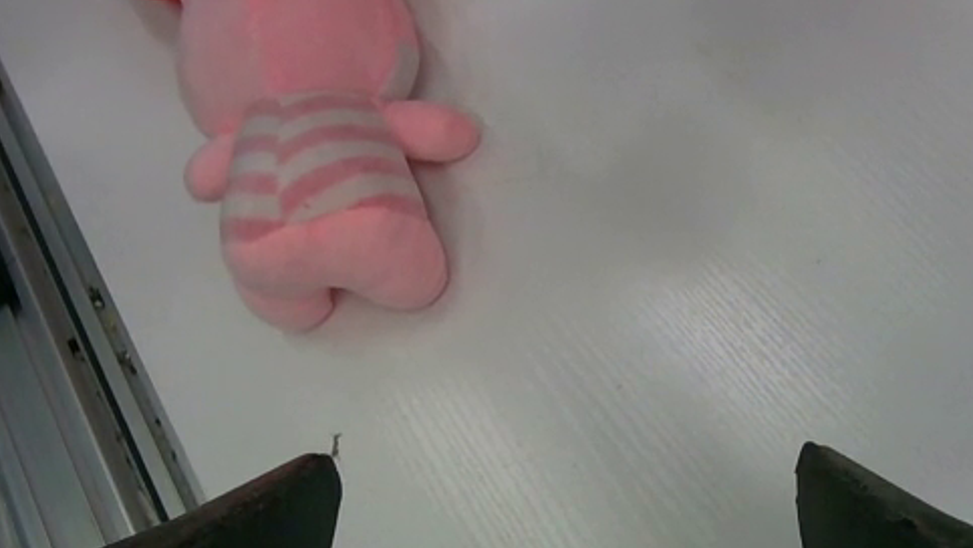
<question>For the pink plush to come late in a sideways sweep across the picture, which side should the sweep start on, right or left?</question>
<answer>right</answer>
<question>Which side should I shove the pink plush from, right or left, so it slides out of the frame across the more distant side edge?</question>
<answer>left</answer>
